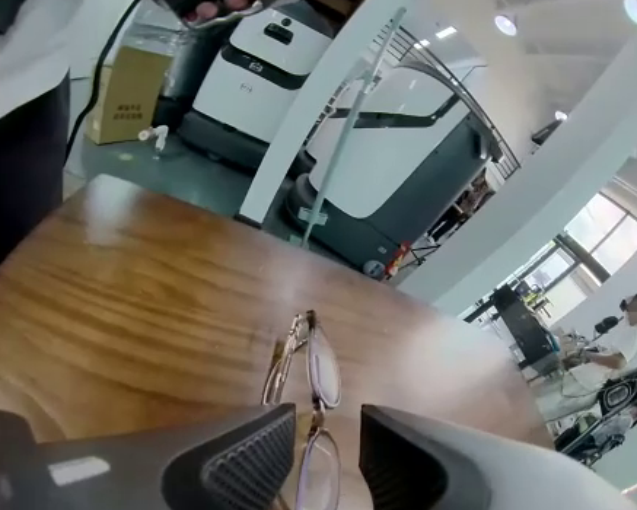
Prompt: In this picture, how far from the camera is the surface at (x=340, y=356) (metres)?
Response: about 0.172 metres

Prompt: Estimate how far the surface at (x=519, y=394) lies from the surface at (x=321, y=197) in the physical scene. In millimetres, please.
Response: about 884 millimetres

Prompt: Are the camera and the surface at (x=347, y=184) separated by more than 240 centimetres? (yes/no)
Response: no

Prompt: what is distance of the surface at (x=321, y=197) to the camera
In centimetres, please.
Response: about 85.2 centimetres

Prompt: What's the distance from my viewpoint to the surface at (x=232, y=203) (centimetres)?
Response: about 103.7 centimetres

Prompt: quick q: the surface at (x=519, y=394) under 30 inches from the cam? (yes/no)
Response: yes

